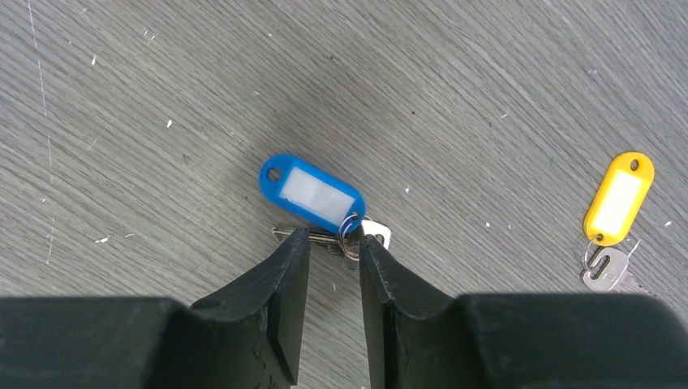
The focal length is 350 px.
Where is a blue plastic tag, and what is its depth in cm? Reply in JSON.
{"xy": [316, 196], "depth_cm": 14.9}
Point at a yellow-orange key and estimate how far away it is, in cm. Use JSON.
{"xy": [629, 176], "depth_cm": 17.1}
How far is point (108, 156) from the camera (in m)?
0.139
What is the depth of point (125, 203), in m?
0.143
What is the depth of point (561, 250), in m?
0.177
